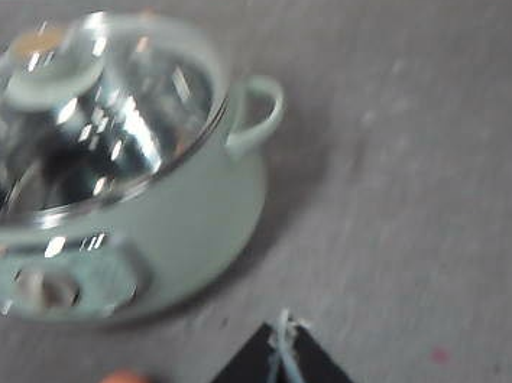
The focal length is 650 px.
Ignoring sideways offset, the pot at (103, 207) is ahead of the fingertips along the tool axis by 263 millimeters.
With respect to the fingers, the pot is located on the left.
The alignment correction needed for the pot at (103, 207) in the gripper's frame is 114 millimeters to the left and 71 millimeters down.
